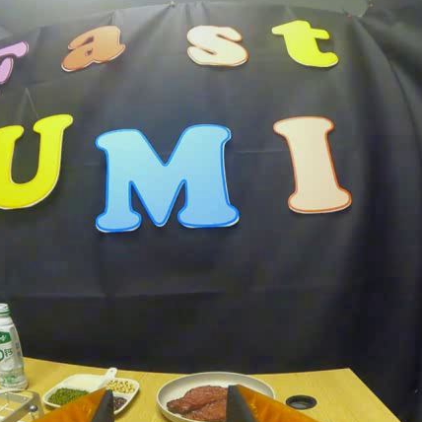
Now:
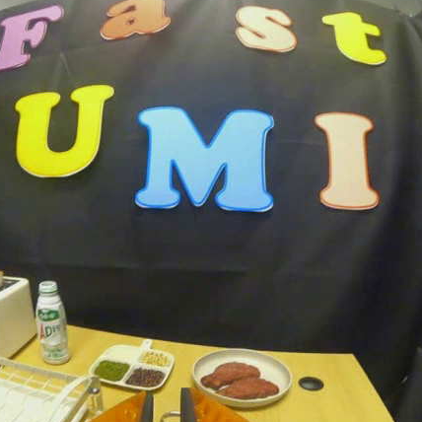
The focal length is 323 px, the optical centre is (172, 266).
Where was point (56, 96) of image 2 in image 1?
[20, 128]
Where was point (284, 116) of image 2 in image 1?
[241, 127]
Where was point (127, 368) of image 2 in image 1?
[86, 396]
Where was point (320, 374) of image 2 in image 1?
[312, 391]
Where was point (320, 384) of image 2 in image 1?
[313, 401]
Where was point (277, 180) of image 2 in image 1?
[240, 192]
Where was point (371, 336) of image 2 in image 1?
[368, 348]
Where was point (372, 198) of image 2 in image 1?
[343, 198]
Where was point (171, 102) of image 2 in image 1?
[127, 124]
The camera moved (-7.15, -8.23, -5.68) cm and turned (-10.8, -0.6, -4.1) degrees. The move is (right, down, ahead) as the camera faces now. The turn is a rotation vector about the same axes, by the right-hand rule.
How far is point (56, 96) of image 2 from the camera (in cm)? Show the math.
Match in image 1: (20, 128)
Lens distortion: too large to triangulate
Depth ≈ 75.2 cm
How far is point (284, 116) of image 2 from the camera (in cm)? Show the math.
Match in image 1: (241, 127)
Lens distortion: too large to triangulate
Depth ≈ 70.2 cm
